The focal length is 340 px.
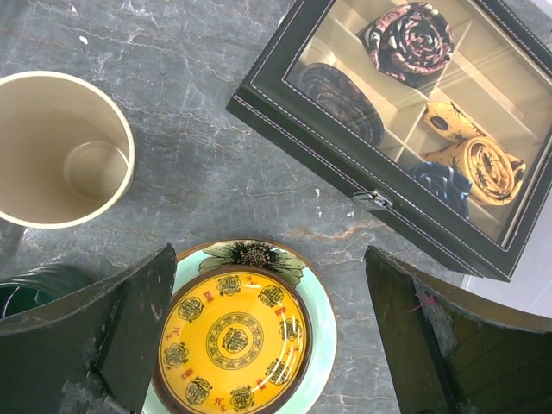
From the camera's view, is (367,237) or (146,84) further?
(367,237)

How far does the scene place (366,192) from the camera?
331mm

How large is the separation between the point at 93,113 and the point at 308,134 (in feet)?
0.543

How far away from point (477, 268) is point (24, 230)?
0.446 metres

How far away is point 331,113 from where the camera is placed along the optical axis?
291 mm

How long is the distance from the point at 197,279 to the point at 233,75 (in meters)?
0.205

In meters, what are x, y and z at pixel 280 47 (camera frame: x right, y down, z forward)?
(0.005, -0.132, 0.275)

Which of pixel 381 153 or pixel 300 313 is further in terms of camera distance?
pixel 300 313

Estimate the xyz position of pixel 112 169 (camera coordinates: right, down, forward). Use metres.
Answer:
(-0.149, -0.035, 0.309)

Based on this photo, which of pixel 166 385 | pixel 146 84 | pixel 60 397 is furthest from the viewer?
pixel 146 84

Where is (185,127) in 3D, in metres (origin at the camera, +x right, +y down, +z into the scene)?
(-0.087, -0.079, 0.330)

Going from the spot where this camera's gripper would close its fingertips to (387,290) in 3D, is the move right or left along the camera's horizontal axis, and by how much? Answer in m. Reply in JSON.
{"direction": "right", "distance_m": 0.043}

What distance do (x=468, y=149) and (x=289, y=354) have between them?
274 mm

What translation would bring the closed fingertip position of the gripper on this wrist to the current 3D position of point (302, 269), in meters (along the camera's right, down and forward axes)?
(0.029, 0.039, 0.180)

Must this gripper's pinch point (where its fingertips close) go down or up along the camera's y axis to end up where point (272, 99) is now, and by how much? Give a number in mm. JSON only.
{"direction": "up", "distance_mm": 108}

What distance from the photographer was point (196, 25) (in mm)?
332

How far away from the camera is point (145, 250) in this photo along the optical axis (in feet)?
1.048

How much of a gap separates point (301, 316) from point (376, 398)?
165 millimetres

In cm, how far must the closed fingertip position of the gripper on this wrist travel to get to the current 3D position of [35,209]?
15.7

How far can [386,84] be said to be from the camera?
317mm

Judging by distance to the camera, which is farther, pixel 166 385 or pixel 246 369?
pixel 246 369

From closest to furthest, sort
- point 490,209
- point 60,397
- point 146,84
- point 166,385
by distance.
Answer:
1. point 60,397
2. point 166,385
3. point 146,84
4. point 490,209

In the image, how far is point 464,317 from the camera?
0.239ft

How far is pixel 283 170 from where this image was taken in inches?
14.12

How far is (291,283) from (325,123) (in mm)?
157

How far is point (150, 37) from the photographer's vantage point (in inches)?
12.58

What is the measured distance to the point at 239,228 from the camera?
345mm
